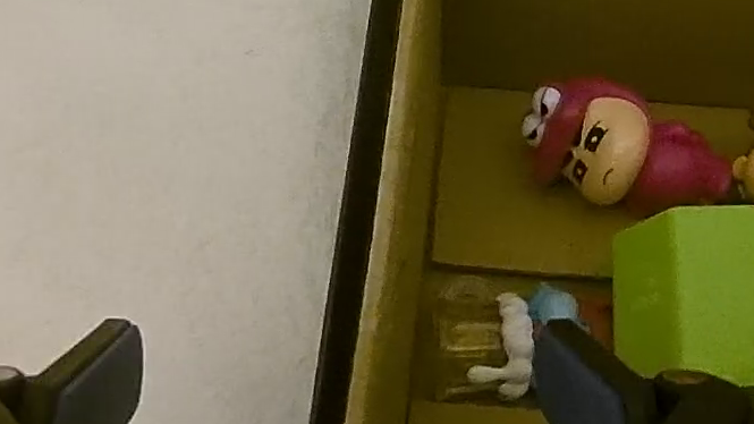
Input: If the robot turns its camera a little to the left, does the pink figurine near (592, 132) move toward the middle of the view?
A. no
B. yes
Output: A
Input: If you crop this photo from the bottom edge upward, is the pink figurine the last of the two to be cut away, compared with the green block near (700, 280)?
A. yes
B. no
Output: A
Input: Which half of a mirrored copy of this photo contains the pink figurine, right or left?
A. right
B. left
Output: B
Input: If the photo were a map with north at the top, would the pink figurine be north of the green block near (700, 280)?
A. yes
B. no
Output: A
